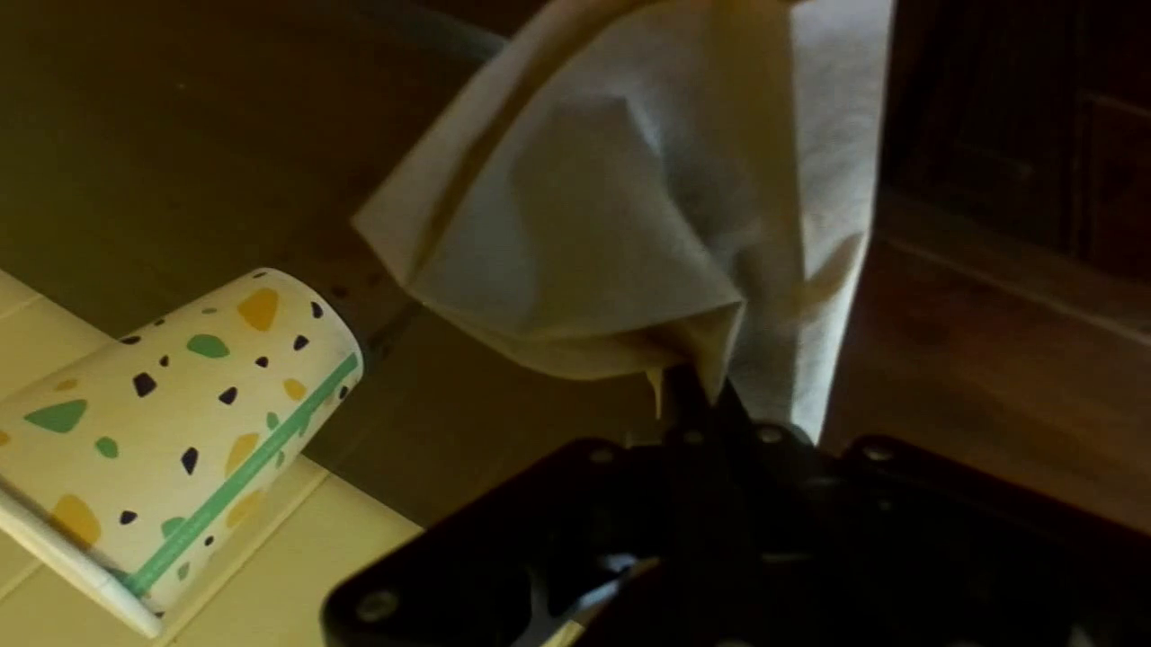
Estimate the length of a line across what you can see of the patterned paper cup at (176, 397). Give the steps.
Real size ≈ 10.6 cm
Endpoints: (66, 530), (281, 272)
Size in the image = √((281 - 66)² + (530 - 272)²) = 336 px
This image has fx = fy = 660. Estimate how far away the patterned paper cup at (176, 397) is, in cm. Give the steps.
Depth = focal length × real size / size in the image = 660 × 10.6 / 336 = 20.8 cm
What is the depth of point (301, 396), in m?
0.233
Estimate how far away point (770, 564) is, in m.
0.091
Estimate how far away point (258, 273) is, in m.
0.249
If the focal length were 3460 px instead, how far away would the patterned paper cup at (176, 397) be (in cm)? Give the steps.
Depth = focal length × real size / size in the image = 3460 × 10.6 / 336 = 109.2 cm
